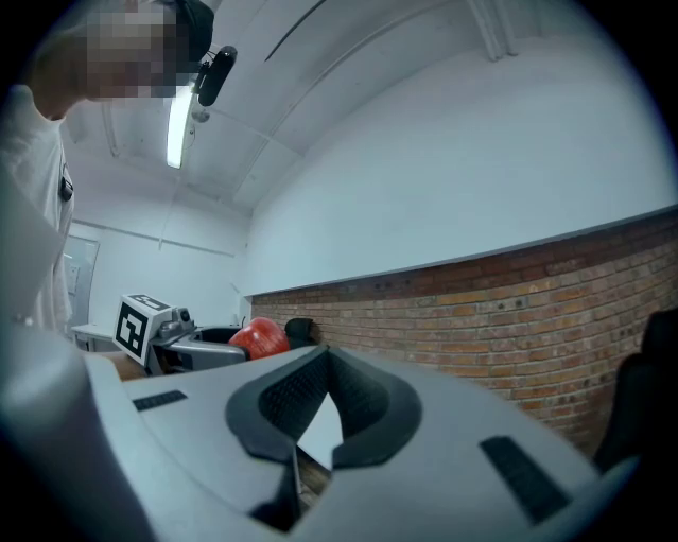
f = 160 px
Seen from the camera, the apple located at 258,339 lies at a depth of 17.6 centimeters.
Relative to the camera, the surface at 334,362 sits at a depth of 9.6 centimeters.
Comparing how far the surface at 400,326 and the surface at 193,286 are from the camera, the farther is the surface at 193,286.
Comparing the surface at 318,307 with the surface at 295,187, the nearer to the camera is the surface at 318,307.
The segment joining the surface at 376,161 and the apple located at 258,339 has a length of 121.0 centimeters.
